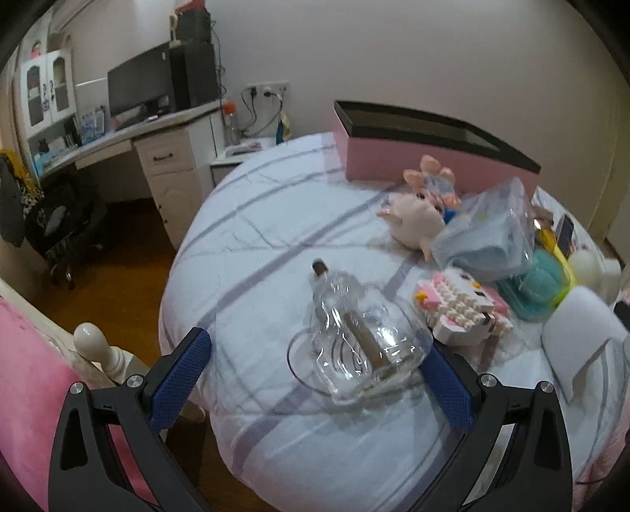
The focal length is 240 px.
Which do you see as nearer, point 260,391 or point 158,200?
point 260,391

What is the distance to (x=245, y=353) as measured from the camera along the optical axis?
9.8 centimetres

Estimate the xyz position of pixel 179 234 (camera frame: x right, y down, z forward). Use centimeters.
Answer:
(-69.2, -12.9, 116.0)

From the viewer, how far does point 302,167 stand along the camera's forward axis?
0.251 meters

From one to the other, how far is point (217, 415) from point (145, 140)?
114.3cm

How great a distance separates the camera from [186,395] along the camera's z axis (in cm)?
7.8

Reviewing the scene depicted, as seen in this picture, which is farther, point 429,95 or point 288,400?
point 429,95

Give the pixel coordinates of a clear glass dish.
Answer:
(354, 347)

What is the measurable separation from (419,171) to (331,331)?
0.659ft

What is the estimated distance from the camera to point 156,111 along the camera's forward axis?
0.996m

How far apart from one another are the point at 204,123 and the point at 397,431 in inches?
47.80

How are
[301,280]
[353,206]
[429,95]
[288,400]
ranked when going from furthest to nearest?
1. [429,95]
2. [353,206]
3. [301,280]
4. [288,400]

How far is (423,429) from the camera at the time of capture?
0.230 ft

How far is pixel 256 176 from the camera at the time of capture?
0.234 m

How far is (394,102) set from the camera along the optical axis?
43.93 inches

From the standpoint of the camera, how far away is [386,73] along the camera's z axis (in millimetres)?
997

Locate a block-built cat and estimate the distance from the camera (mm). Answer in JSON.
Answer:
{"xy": [461, 307], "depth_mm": 87}

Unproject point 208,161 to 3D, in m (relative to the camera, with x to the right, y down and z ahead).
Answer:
(-0.485, -0.467, 1.027)

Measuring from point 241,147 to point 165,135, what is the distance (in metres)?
0.419
